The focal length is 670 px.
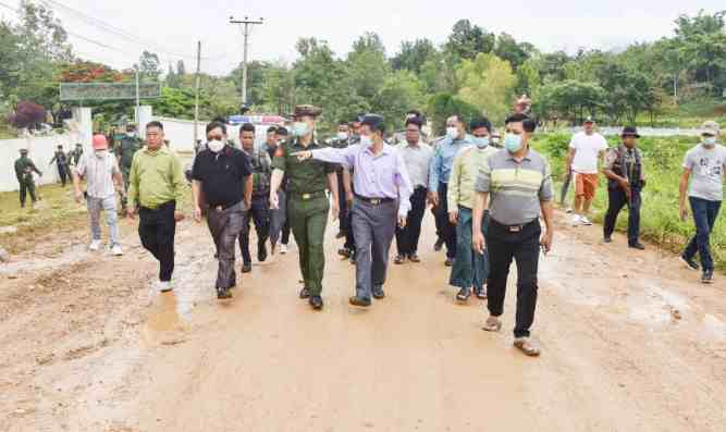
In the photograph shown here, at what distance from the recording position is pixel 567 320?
6.46 metres

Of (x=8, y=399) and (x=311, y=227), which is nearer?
(x=8, y=399)

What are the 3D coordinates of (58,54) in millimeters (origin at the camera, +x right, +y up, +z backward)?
(-26122, 13807, -57562)

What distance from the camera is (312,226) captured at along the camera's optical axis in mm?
6543

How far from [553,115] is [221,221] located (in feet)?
188

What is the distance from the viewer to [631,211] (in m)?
10.2

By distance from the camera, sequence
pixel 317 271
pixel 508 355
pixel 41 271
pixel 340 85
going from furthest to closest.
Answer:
pixel 340 85
pixel 41 271
pixel 317 271
pixel 508 355

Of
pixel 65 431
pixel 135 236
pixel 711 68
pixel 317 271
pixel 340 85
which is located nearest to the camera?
pixel 65 431

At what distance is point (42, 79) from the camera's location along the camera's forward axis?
4175cm

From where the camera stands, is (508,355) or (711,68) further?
(711,68)

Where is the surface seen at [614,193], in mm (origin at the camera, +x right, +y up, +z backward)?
(3884, 353, -10375)

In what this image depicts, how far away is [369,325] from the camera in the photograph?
6.04 m

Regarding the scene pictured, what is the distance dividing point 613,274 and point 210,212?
5.08m

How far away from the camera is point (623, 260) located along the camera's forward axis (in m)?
9.47

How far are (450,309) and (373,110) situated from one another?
163ft

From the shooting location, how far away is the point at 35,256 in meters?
9.76

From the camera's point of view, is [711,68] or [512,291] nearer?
[512,291]

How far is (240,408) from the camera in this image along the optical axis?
13.9 ft

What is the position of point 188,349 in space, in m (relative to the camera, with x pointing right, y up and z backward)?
(-1.39, -1.07, -5.38)

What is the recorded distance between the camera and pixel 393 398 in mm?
4426

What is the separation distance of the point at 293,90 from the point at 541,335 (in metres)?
51.2

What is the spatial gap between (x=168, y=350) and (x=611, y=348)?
3643mm

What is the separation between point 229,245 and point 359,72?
159 feet
